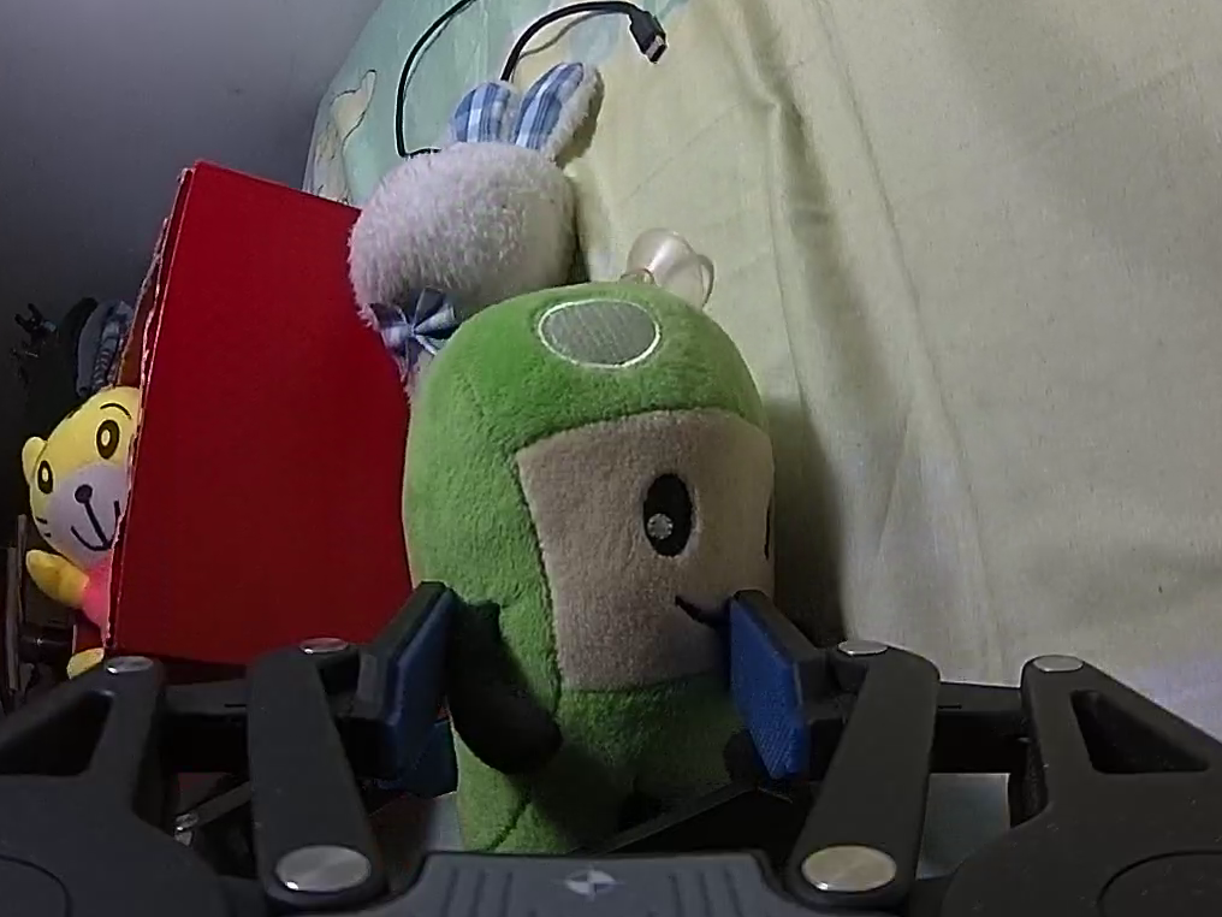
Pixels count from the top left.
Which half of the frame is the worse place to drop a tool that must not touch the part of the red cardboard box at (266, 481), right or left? left
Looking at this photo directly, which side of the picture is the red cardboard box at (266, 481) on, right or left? left
